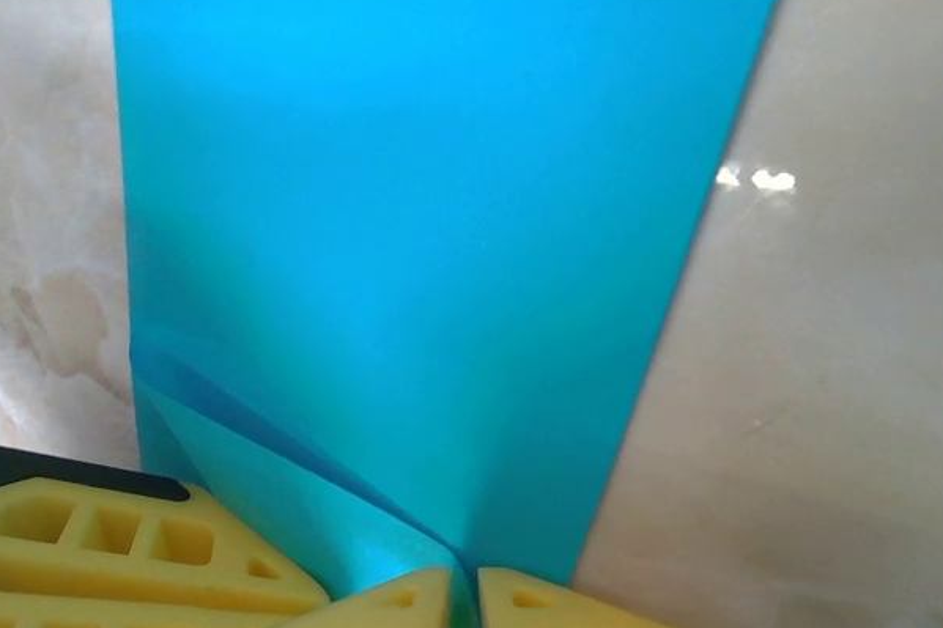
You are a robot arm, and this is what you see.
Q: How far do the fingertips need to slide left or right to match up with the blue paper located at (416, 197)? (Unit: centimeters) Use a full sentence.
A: Seen from the wrist camera, the blue paper is offset from the fingertips by 0.7 centimetres to the left.
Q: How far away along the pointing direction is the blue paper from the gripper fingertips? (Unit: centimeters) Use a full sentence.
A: The blue paper lies ahead of the gripper tips, along the gripper axis, by 1.2 centimetres.
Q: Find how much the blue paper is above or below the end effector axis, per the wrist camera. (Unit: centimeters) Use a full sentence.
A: In the eye-in-hand camera, the up/down gap between the gripper's aim and the blue paper is 5.7 centimetres up.
